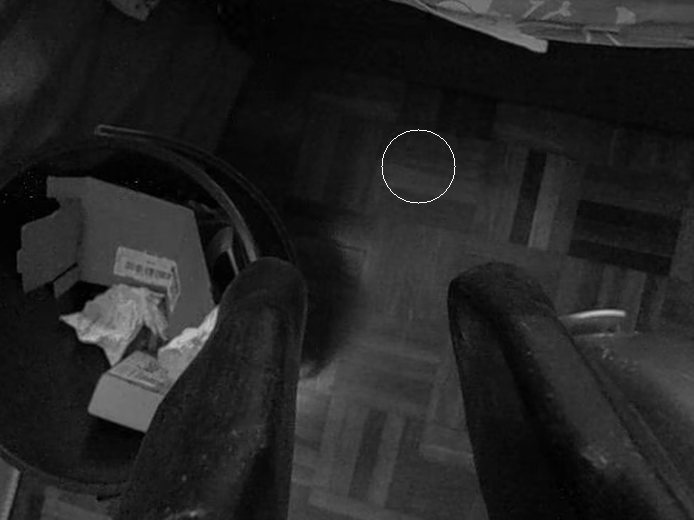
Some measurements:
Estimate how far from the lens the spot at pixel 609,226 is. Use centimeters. The estimated depth of the spot at pixel 609,226 from the camera is 66.8 centimeters.
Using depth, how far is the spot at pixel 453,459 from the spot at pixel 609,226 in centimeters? The straight-line distance between the spot at pixel 453,459 and the spot at pixel 609,226 is 37.3 centimeters.
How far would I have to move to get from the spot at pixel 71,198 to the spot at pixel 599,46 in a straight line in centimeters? The Euclidean distance from the spot at pixel 71,198 to the spot at pixel 599,46 measures 50.6 centimeters.
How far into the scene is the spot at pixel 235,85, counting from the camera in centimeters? The spot at pixel 235,85 has a depth from the camera of 68.8 centimeters.
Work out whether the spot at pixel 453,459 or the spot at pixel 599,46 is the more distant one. Between the spot at pixel 453,459 and the spot at pixel 599,46, the more distant from the lens is the spot at pixel 453,459.
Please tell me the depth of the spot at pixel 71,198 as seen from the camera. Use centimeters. The range from the camera to the spot at pixel 71,198 is 46.2 centimeters.
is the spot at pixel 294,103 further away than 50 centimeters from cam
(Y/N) Y
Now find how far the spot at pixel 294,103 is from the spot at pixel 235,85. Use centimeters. The spot at pixel 235,85 and the spot at pixel 294,103 are 8.3 centimeters apart.
